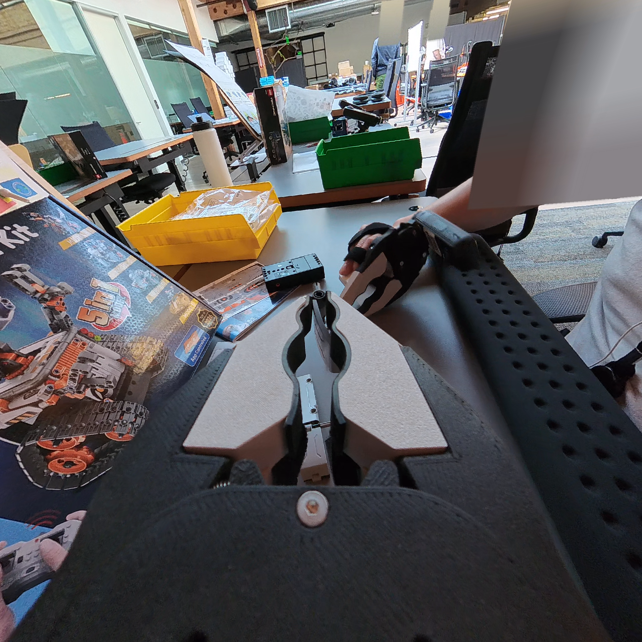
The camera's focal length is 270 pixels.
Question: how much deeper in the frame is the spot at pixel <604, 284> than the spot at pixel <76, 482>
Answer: ~82 millimetres

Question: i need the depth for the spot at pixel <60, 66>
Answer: ~3829 millimetres

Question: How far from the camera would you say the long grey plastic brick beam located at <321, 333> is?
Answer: ~143 millimetres

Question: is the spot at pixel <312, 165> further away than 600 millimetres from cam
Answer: yep

